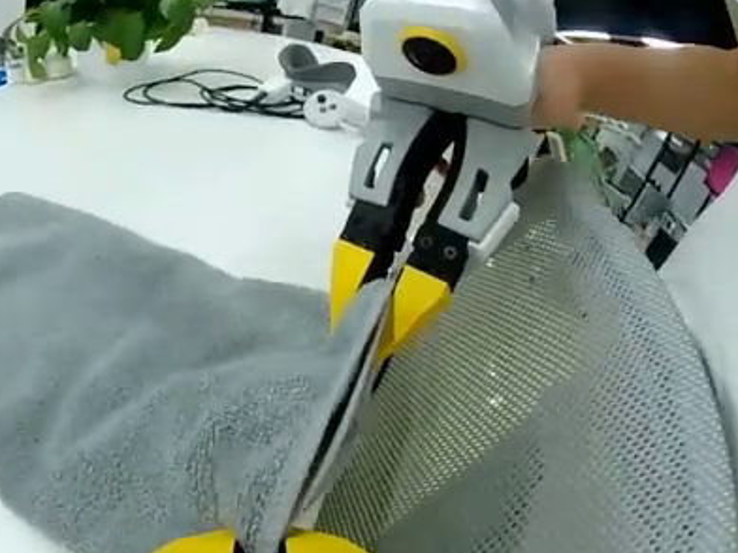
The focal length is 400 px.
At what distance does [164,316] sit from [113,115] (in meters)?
0.426

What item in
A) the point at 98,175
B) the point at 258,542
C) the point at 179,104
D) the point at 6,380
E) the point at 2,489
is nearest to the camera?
the point at 258,542

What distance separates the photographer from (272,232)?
33.8 cm

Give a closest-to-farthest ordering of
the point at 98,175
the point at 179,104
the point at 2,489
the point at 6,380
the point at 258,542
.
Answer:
the point at 258,542, the point at 2,489, the point at 6,380, the point at 98,175, the point at 179,104

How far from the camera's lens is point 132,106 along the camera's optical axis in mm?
495

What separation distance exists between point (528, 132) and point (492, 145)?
2.0cm

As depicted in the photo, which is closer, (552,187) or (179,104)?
(552,187)

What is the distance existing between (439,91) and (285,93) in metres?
0.529

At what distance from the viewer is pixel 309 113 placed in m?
0.585

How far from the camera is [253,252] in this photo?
309 mm

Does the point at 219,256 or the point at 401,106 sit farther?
the point at 219,256

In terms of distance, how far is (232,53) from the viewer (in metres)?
0.957

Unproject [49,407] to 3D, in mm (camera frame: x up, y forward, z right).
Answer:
(-59, 142, -154)

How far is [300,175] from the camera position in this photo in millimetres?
438

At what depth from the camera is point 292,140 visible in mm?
519

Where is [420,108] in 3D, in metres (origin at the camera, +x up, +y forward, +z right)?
(0.086, 0.191, 0.030)

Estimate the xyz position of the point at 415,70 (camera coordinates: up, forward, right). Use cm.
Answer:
(9.1, 15.9, 2.5)

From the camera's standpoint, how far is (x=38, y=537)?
0.105 m

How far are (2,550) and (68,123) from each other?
0.533 m

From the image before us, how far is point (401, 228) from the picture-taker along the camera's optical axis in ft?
0.653

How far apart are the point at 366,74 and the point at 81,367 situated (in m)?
1.218

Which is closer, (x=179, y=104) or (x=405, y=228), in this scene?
(x=405, y=228)

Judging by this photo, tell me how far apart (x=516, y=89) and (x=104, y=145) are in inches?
17.32
